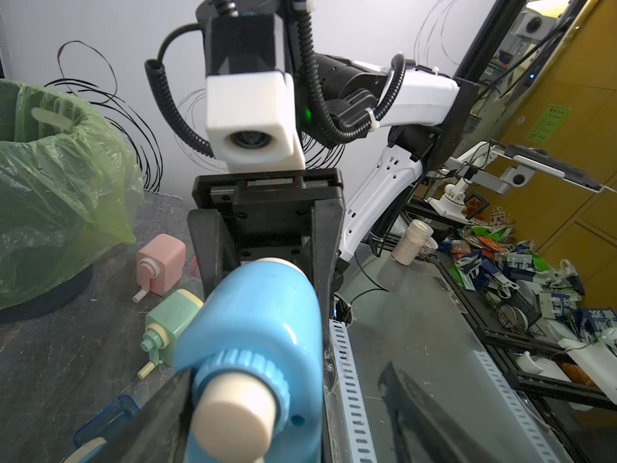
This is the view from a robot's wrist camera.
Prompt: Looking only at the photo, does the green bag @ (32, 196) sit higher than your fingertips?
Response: yes

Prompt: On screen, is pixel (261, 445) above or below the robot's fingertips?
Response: below

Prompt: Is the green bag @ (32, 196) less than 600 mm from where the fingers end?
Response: yes

